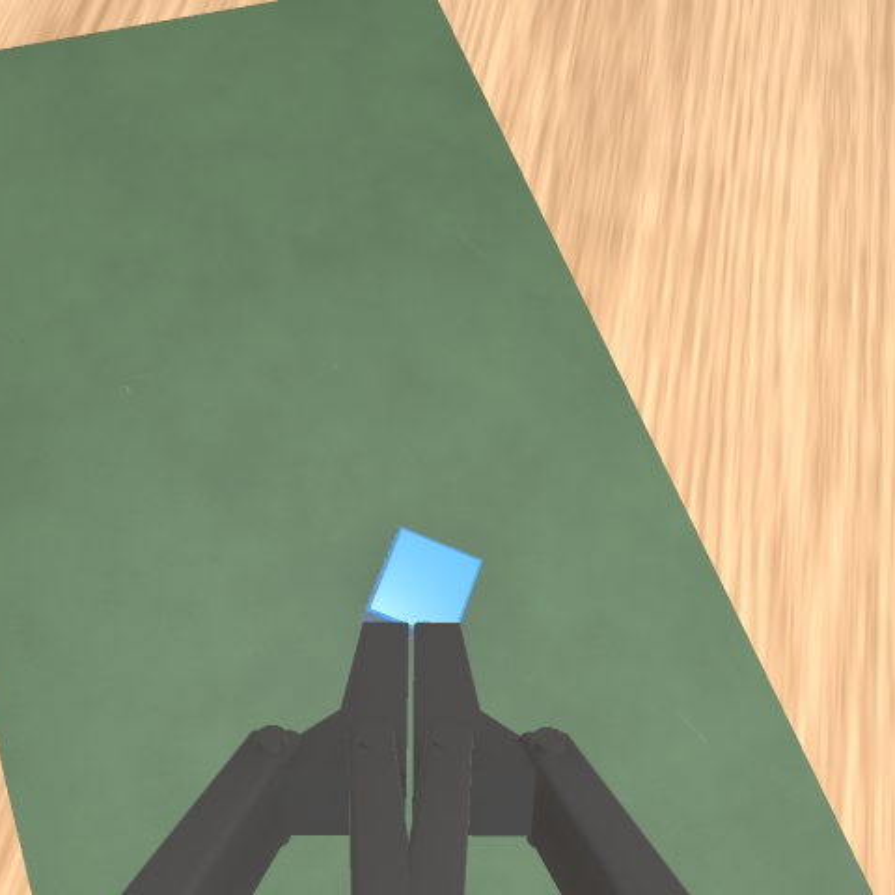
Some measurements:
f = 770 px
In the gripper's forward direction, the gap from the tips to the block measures nine centimetres.
